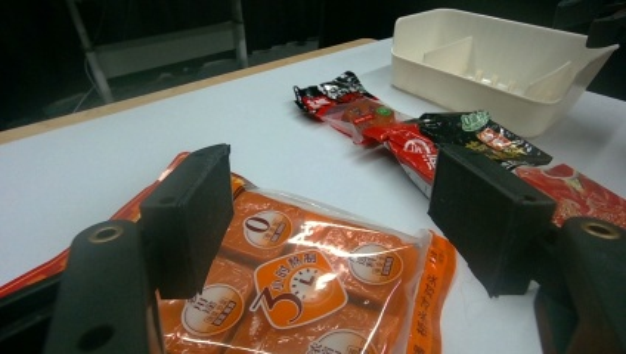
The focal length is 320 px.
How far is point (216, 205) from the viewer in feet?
0.296

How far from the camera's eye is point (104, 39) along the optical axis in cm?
177.7

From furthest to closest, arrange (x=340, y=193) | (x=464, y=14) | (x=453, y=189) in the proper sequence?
1. (x=464, y=14)
2. (x=340, y=193)
3. (x=453, y=189)

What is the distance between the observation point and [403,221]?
0.272 metres

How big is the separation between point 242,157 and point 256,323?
0.195 meters

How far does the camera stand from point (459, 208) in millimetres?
91

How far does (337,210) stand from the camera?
0.279m

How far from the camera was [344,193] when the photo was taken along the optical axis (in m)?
0.297

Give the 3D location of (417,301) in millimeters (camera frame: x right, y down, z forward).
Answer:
(65, 78, 200)

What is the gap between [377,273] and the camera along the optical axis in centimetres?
20.7

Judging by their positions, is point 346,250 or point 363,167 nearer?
point 346,250

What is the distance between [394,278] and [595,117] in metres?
0.423

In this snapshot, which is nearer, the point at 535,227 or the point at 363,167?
the point at 535,227

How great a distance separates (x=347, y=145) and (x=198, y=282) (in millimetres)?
298

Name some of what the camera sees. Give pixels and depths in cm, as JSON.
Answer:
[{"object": "packet", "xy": [310, 280], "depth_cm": 20.2}]

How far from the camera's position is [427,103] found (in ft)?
1.464

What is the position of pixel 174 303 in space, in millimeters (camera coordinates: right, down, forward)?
(-83, 75, 191)

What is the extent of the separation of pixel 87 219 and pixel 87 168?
0.252 ft
